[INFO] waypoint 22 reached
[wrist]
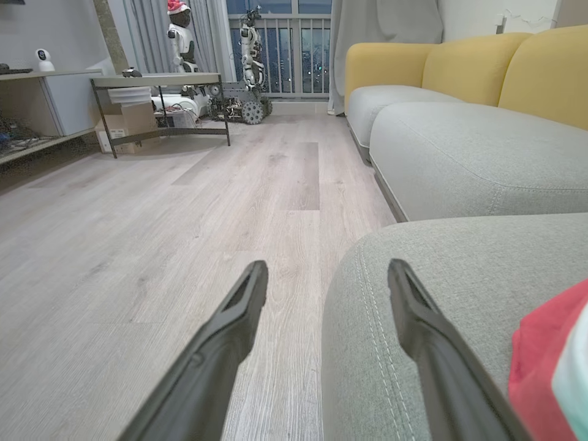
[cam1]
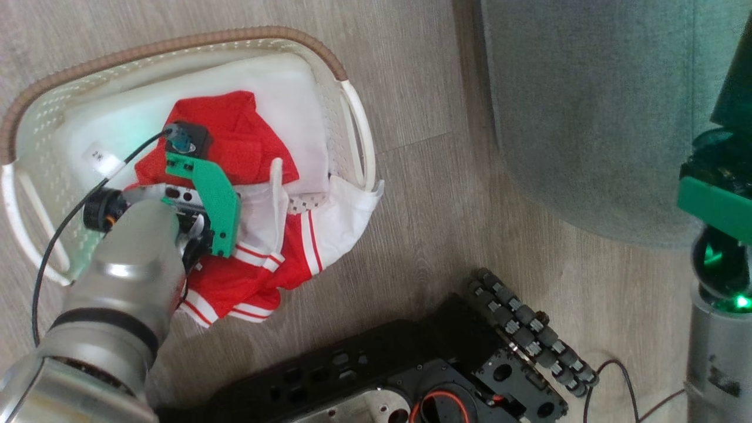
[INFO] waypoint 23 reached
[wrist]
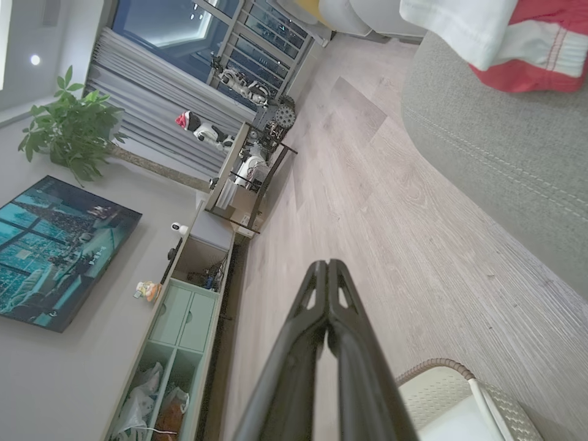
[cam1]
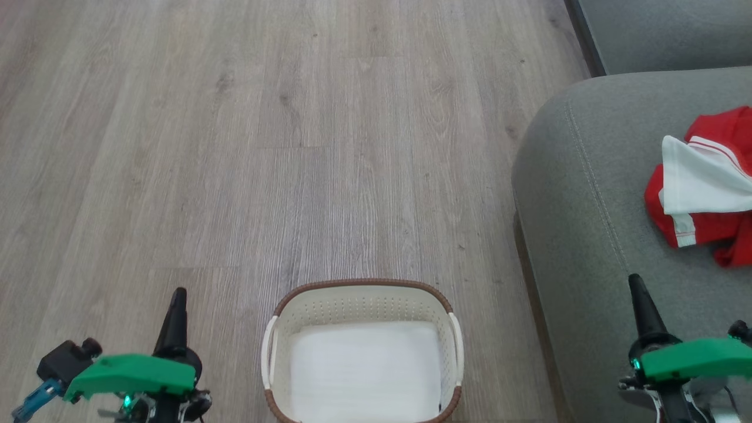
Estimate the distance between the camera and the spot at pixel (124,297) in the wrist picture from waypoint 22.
80.9 centimeters.

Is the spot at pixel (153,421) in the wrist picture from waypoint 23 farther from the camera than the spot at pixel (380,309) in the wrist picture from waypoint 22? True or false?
True.

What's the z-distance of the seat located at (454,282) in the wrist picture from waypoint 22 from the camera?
24.2 centimeters.

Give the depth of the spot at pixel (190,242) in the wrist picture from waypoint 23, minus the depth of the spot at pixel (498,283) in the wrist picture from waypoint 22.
215.2 centimeters.

